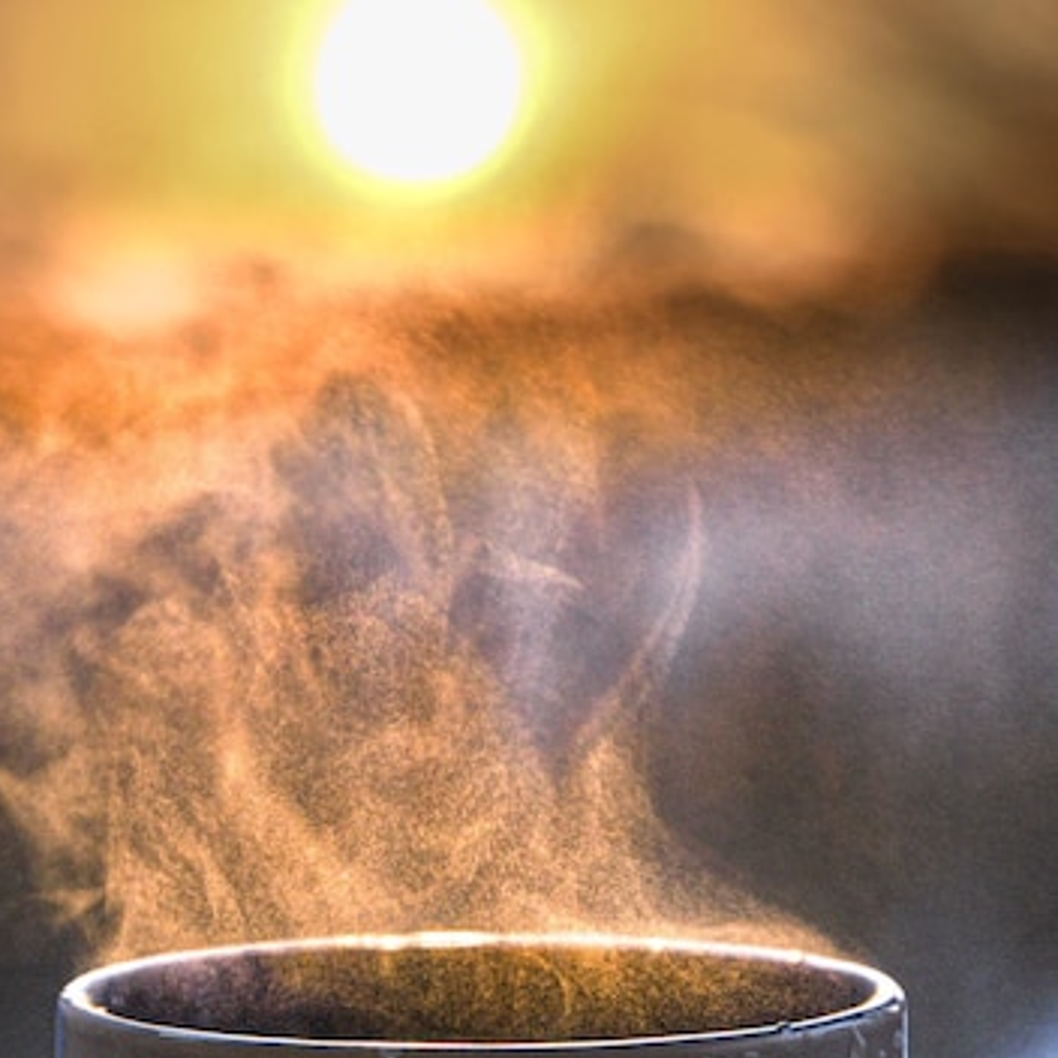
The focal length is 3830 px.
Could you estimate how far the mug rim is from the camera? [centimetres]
47.6
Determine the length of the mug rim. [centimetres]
9.8
